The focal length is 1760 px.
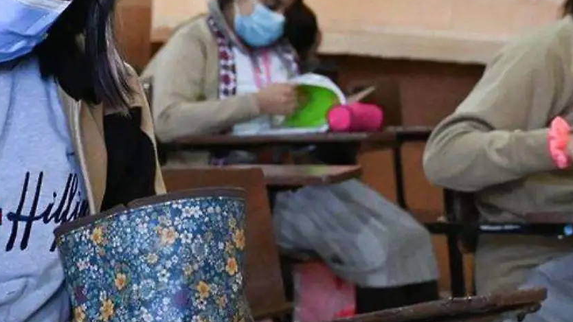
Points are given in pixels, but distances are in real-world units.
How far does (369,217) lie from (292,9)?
3.89 ft

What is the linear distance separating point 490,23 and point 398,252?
8.64 feet

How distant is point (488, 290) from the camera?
3.78m

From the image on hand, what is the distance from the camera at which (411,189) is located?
776cm

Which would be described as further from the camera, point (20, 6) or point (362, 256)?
point (362, 256)

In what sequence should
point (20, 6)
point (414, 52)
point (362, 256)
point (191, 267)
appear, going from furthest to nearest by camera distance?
point (414, 52), point (362, 256), point (20, 6), point (191, 267)

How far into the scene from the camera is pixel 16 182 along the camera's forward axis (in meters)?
2.00

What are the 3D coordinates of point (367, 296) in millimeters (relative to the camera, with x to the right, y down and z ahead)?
(237, 398, 5197)

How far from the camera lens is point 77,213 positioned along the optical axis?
80.8 inches

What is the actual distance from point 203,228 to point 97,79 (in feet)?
1.87

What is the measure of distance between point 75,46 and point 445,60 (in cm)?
545

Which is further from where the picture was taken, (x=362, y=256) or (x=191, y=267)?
(x=362, y=256)

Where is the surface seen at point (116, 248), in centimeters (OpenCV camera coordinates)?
(-15, 8, 158)

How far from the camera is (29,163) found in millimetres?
2026

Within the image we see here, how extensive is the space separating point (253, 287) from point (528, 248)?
2.18 ft

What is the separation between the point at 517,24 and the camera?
24.9 feet

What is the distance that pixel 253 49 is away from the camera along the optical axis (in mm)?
6059

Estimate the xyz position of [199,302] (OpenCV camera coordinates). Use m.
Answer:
(-0.08, 0.13, 1.58)

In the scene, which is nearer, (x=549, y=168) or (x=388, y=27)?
(x=549, y=168)

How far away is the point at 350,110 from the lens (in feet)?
18.2

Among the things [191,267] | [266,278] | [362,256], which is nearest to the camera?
[191,267]

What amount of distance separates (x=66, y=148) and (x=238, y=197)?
49 centimetres

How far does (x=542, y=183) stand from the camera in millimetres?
3804
